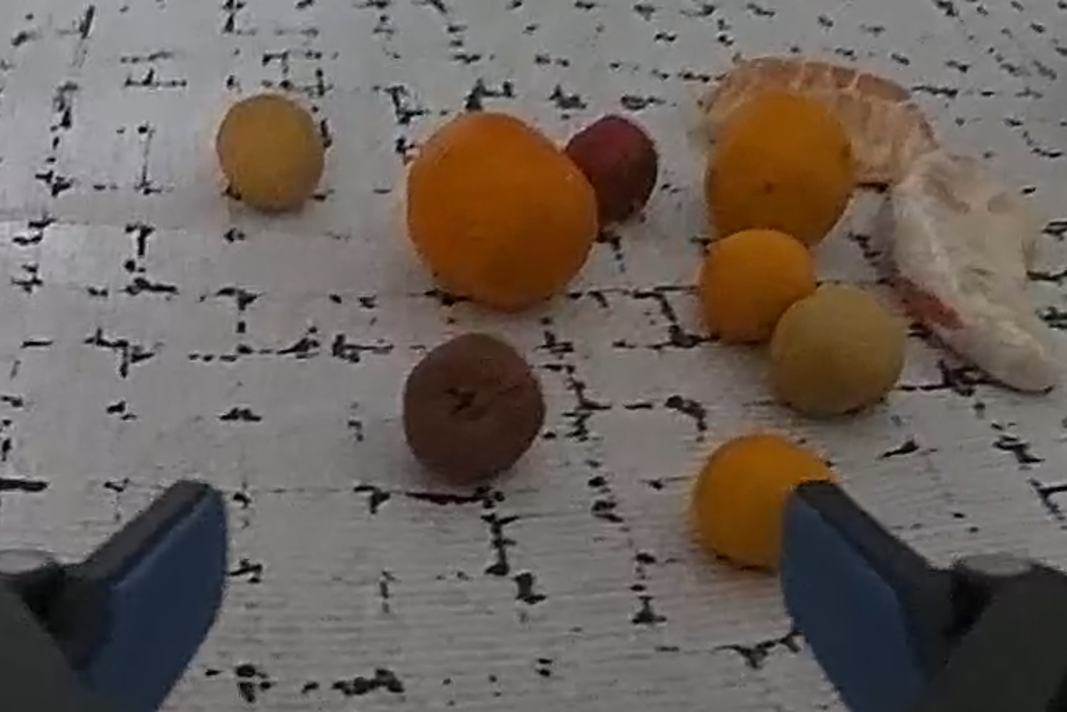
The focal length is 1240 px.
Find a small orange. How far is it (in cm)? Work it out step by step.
Location: (787, 160)
Edge pixels: (711, 158), (853, 174)
Size in pixels = √((853 − 711)² + (174 − 158)²) = 143 px
Real size ≈ 3.4 cm
Distance = focal length × real size ÷ size in pixels = 1240 × 3.4 ÷ 143 = 29.5 cm
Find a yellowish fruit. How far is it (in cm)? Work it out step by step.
Location: (751, 477)
Edge pixels: (715, 554), (787, 441)
Size in pixels = √((787 − 715)² + (554 − 441)²) = 134 px
Real size ≈ 2.3 cm
Distance = focal length × real size ÷ size in pixels = 1240 × 2.3 ÷ 134 = 21.3 cm
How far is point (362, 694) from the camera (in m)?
0.178
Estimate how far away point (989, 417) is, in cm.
25.4
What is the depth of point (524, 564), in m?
0.207
